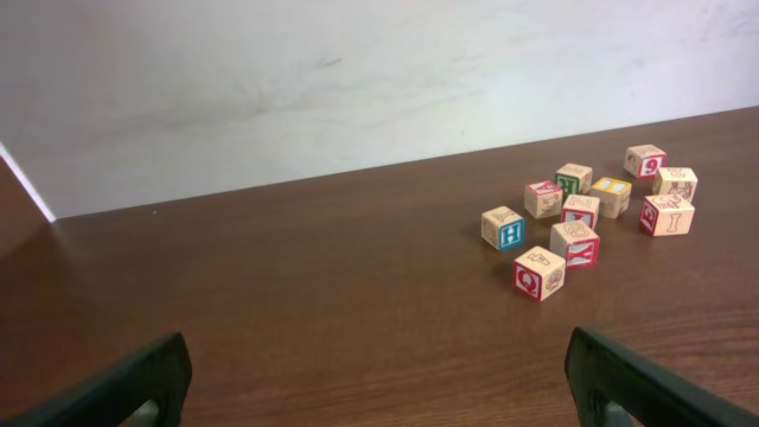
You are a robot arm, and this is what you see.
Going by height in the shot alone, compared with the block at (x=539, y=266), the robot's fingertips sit lower.
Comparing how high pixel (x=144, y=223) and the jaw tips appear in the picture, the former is higher.
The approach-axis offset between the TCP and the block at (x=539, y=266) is 0.20 meters.
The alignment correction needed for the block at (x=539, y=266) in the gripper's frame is 0.13 meters right and 0.11 meters down.
